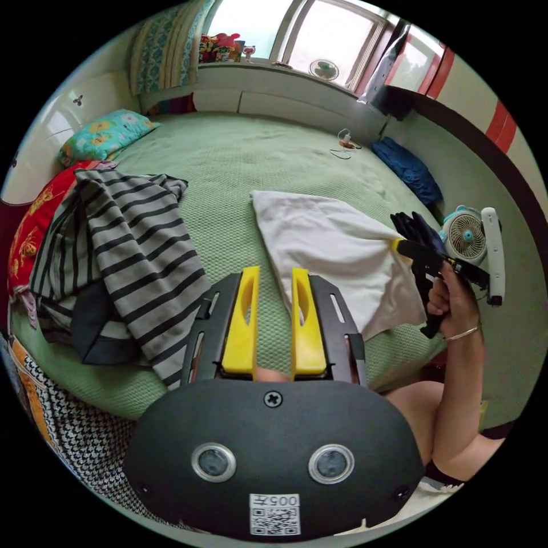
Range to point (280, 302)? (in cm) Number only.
27.5
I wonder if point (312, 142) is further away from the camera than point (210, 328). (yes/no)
yes
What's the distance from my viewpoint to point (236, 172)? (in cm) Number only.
40.0
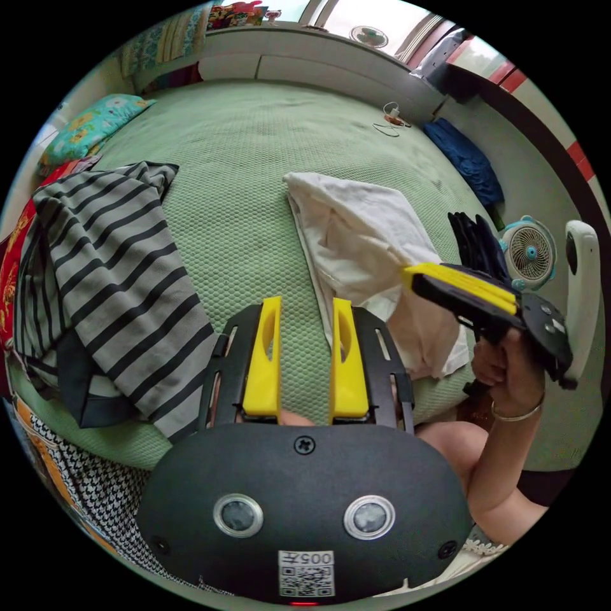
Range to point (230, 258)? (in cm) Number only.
21.9
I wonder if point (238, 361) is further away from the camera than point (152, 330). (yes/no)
no
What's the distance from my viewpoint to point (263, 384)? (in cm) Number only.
7.2
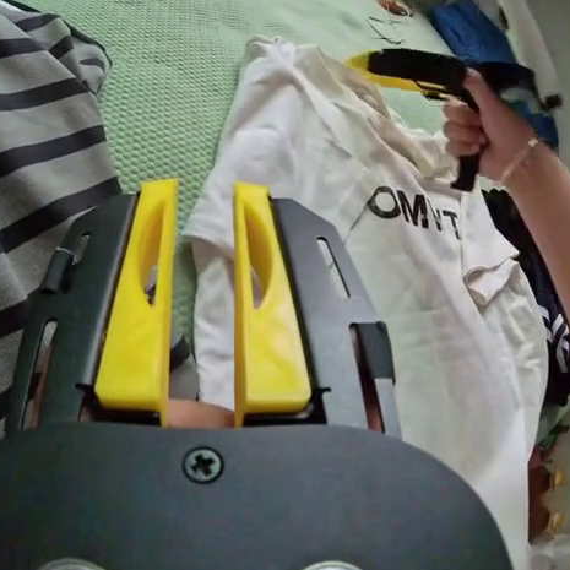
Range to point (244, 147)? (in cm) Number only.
29.9
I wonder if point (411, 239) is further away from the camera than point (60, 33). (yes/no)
yes
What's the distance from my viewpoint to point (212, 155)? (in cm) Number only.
28.8
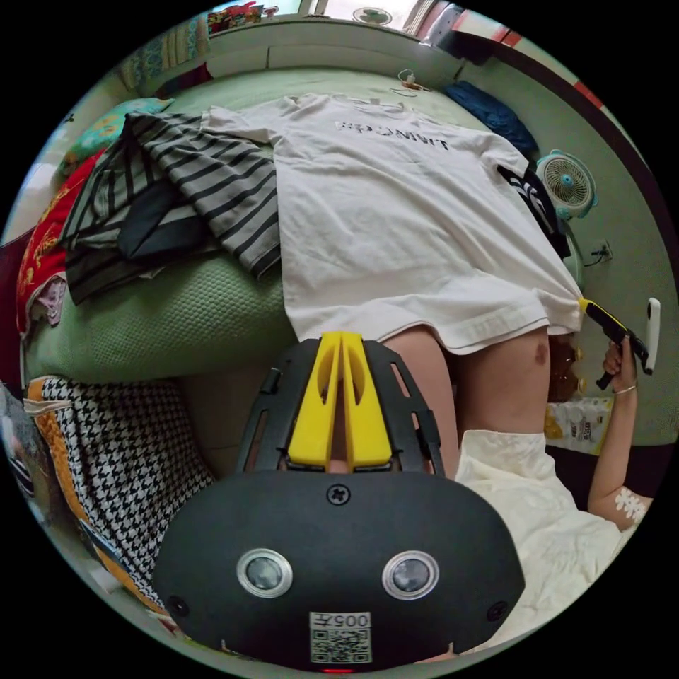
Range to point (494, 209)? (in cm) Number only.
30.1
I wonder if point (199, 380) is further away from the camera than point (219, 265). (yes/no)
yes
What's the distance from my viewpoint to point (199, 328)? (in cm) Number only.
23.0
